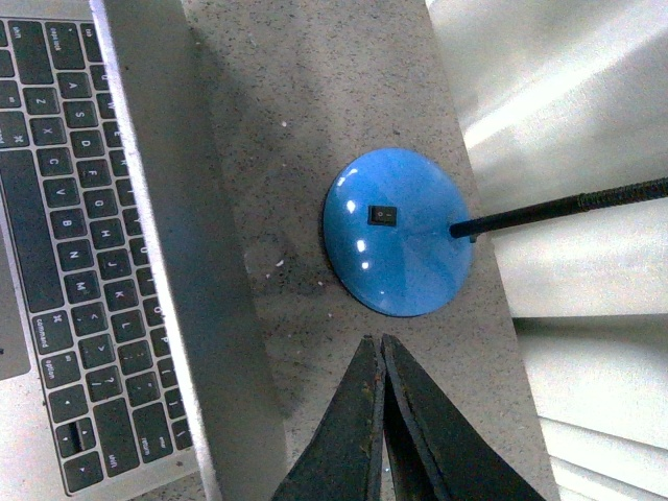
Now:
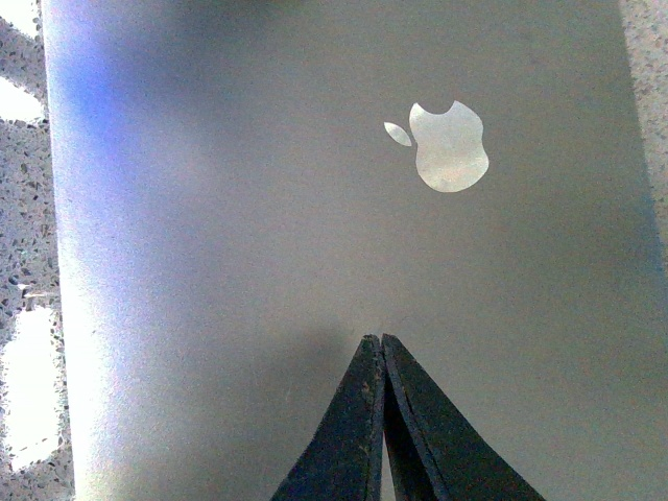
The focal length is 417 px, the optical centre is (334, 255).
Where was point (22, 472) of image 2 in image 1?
out of view
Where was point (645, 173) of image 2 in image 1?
[233, 224]
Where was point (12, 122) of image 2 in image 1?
out of view
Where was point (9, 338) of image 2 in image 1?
out of view
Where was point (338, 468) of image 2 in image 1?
on the gripper
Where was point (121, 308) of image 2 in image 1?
out of view
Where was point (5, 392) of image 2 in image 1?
out of view
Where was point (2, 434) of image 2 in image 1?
out of view
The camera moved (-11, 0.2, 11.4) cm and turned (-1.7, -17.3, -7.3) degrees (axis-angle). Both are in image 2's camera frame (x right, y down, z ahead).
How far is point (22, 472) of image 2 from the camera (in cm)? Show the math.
Match in image 1: out of view, so can't triangulate
Depth ≈ 11.1 cm
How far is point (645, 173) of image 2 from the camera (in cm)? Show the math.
Match in image 1: (233, 224)
Lens distortion: small
Corrected for the turn = (233, 224) rotated by (1.7, 17.3, 7.3) degrees = (366, 208)
Parallax in x = 366 - 645 = -279 px
Pixels from centre = 366 - 334 = 32 px
Depth = (focal length × move right - pixels from centre × move ahead) / parallax = (417 × (-11) - 32 × 11.4) / (-279) = (-4587 - 364.8) / (-279) = -4951.8 / (-279) = 17.7 cm
